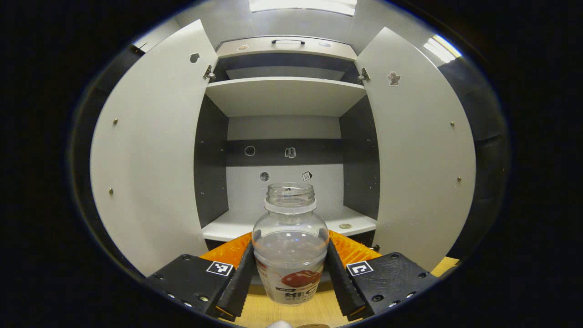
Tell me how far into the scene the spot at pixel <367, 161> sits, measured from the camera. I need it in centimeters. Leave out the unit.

41.0

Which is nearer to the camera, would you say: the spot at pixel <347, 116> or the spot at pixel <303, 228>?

spot at pixel <303, 228>

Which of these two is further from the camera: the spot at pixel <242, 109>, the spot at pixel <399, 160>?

spot at pixel <242, 109>

